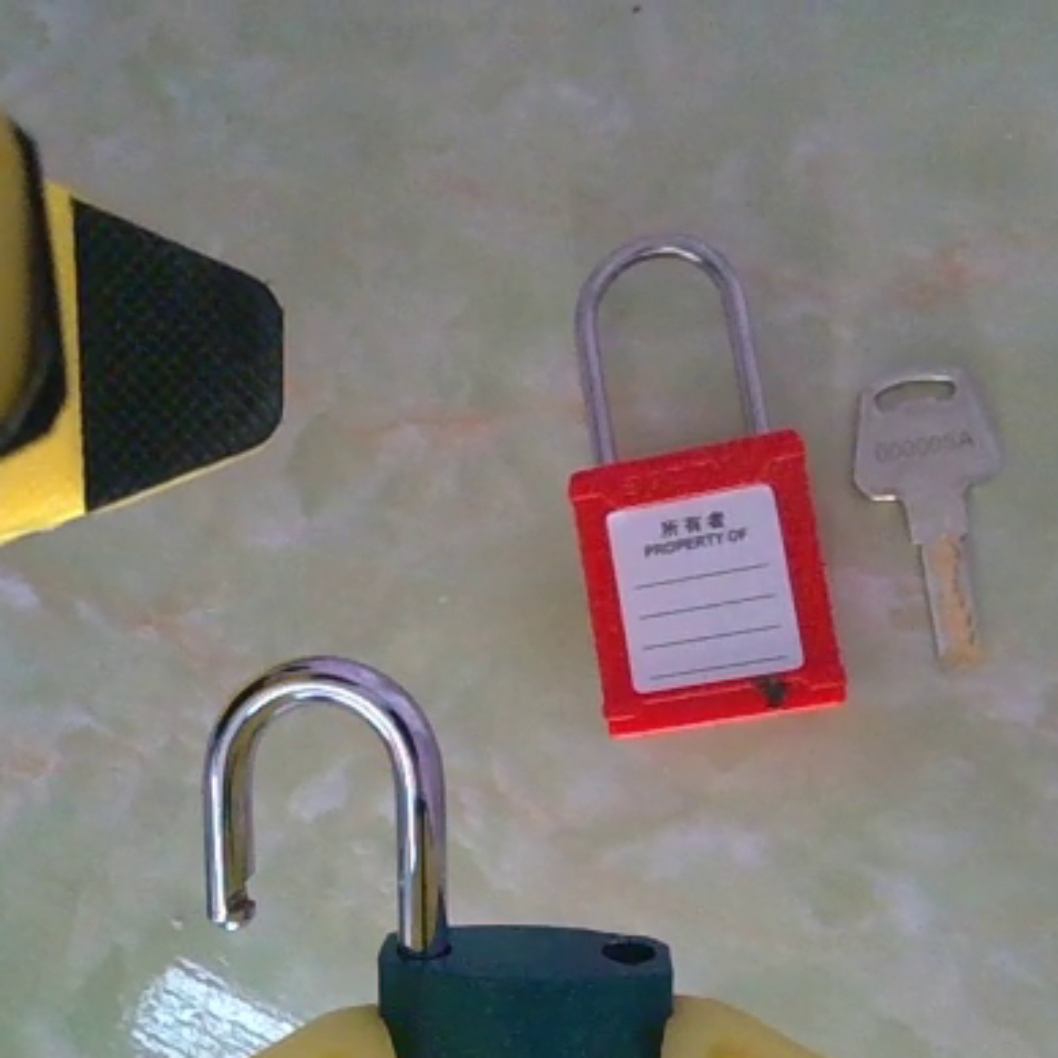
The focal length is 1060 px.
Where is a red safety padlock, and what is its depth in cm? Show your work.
Location: (708, 599)
Opposite edges: (573, 499), (803, 462)
Apparent size = sqrt((803 - 573)^2 + (499 - 462)^2) = 233 px
Physical size ≈ 3.8 cm
Depth = focal length * physical size / apparent size = 1060 * 3.8 / 233 = 17.3 cm
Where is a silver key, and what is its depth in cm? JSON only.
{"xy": [926, 436], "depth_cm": 18.3}
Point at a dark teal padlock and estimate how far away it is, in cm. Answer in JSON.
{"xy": [529, 1026], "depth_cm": 8.4}
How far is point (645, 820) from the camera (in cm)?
19.1
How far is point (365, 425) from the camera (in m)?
0.207
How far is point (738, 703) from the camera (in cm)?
16.9
